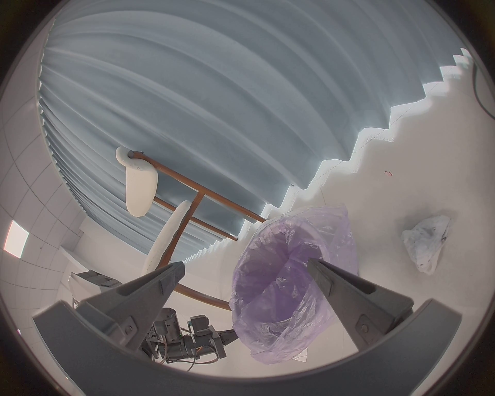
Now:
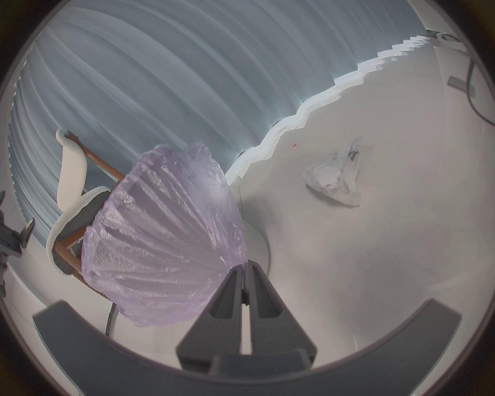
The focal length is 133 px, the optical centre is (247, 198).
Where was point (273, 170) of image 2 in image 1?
[367, 200]
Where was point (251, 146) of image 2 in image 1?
[338, 159]
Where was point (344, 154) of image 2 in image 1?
[439, 236]
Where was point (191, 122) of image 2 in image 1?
[274, 130]
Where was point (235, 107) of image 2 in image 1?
[327, 116]
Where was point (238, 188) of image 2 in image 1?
[323, 204]
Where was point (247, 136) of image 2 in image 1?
[336, 148]
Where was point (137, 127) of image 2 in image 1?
[210, 135]
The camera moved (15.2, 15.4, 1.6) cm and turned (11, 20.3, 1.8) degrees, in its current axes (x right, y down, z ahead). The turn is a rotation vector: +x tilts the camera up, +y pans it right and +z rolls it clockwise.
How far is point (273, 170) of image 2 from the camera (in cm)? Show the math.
Same point in image 1: (367, 200)
Lens distortion: too large to triangulate
Depth by eye ~ 39.8 cm
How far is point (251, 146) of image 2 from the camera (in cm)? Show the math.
Same point in image 1: (338, 159)
Lens distortion: too large to triangulate
Depth by eye ~ 55.6 cm
